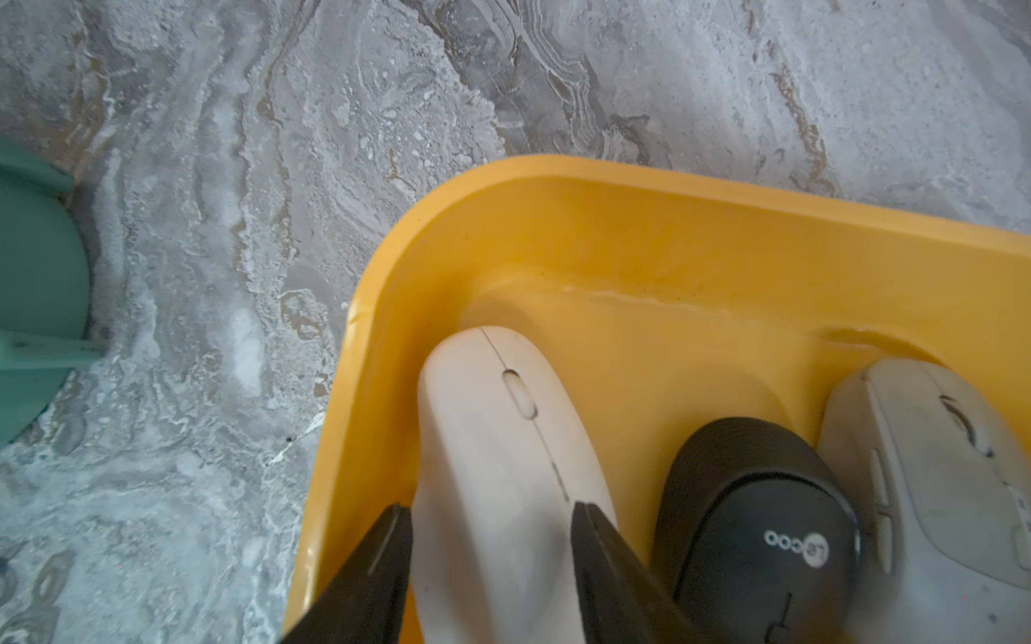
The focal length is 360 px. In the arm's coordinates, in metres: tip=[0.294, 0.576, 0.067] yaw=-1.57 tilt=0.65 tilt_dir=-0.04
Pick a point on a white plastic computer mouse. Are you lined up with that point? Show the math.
White plastic computer mouse: pixel (510, 466)
Going straight down, the gripper lands at: (497, 522)
Gap right in the picture ≈ 0.003 m
Gap up in the picture ≈ 0.014 m
Picture right, in the arm's axes = (cos(yaw), sin(yaw)) = (cos(-1.57), sin(-1.57)) = (0.001, -1.000)
Picture up, in the arm's axes = (-sin(yaw), cos(yaw)) = (1.000, 0.001)
Move = gap right * picture right + gap up * picture up = 0.003 * (0.001, -1.000) + 0.014 * (1.000, 0.001) = (0.014, -0.003) m
Goal = tip + move = (0.294, 0.576) + (0.014, -0.003) = (0.308, 0.573) m
Distance to move = sqrt(0.014^2 + (-0.003)^2) = 0.014 m
Lined up (within 0.02 m)? 0.014 < 0.02, so yes
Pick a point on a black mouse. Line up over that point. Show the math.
Black mouse: pixel (757, 544)
Going straight down, the gripper lands at: (497, 522)
Gap right in the picture ≈ 0.074 m
Gap up in the picture ≈ -0.008 m
Picture right, in the arm's axes = (cos(yaw), sin(yaw)) = (cos(-1.57), sin(-1.57)) = (0.001, -1.000)
Picture up, in the arm's axes = (-sin(yaw), cos(yaw)) = (1.000, 0.001)
Move = gap right * picture right + gap up * picture up = 0.074 * (0.001, -1.000) + (-0.008) * (1.000, 0.001) = (-0.008, -0.074) m
Goal = tip + move = (0.294, 0.576) + (-0.008, -0.074) = (0.286, 0.502) m
Distance to move = sqrt((-0.008)^2 + (-0.074)^2) = 0.074 m
Lined up before moving (within 0.02 m)? 0.074 >= 0.02, so no
